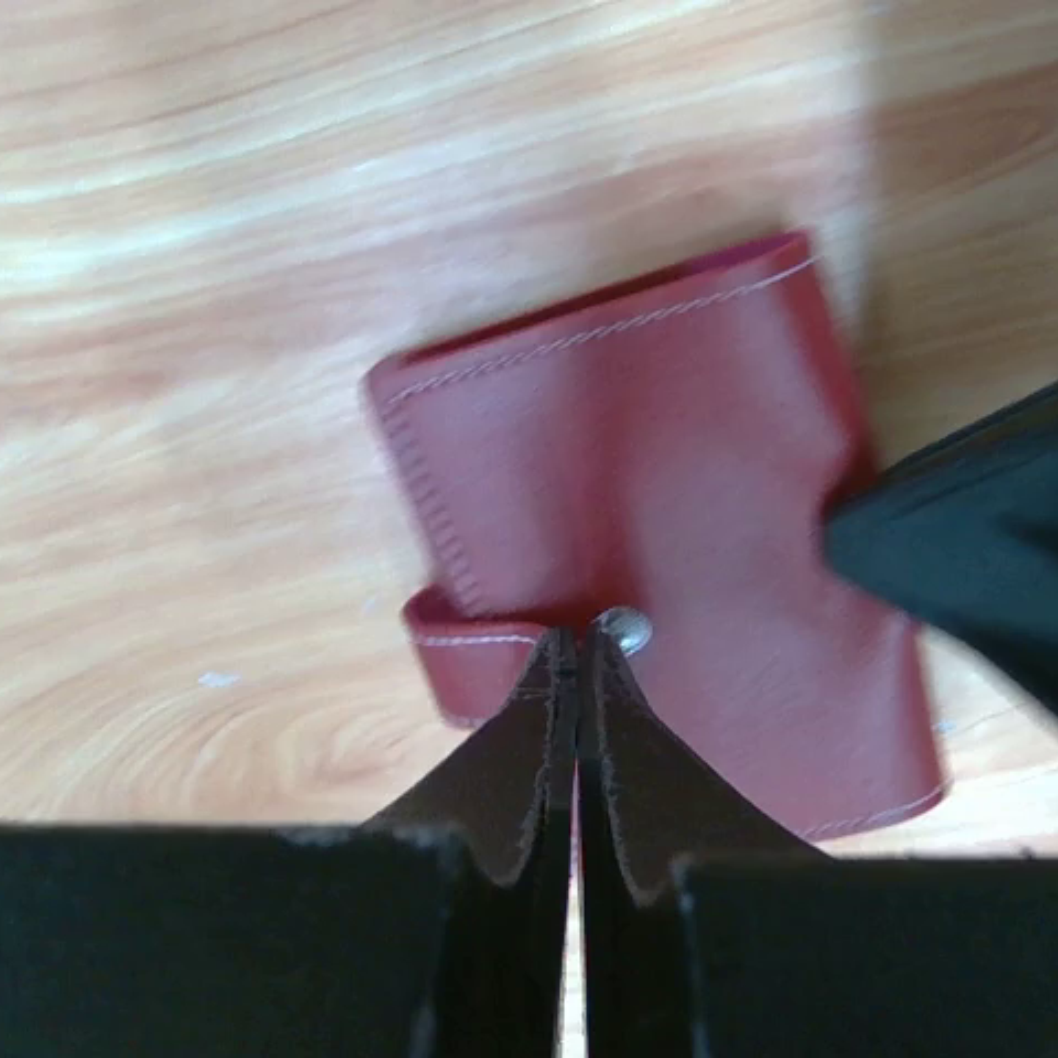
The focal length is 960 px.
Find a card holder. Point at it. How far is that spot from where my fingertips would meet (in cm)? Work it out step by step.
Where the fingertips would meet: pixel (576, 651), depth ≈ 14.9 cm
Card holder: pixel (671, 466), depth ≈ 15.3 cm
Forward = object depth - fingertip depth = 15.3 - 14.9 = 0.4 cm
Right of the fingertips ≈ 1.5 cm
Down from the fingertips ≈ -2.9 cm
Distance = √(forward² + right² + down²) = √(0.4² + 1.5² + (-2.9)²) = 3.3 cm
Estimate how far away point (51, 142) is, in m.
0.15
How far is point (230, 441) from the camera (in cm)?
17.3
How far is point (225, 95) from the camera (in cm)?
15.0
